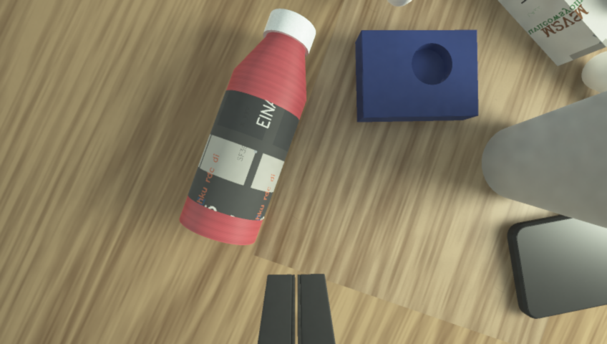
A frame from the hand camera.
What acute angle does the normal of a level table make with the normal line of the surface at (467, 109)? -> 0 degrees.
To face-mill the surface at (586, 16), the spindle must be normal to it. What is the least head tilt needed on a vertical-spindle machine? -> 0 degrees.
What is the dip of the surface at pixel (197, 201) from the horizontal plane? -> 34 degrees.
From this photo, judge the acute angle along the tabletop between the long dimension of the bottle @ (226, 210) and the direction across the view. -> 70 degrees.
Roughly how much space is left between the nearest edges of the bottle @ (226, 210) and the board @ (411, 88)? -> 3.1 centimeters.
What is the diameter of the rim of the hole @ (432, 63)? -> 2.7 centimeters.
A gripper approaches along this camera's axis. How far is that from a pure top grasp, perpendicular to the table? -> 2 degrees.
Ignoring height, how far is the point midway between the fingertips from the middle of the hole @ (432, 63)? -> 14.8 centimeters.
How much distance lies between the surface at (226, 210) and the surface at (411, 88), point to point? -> 13.8 centimeters.
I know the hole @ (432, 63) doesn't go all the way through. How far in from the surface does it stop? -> 0.9 centimeters.
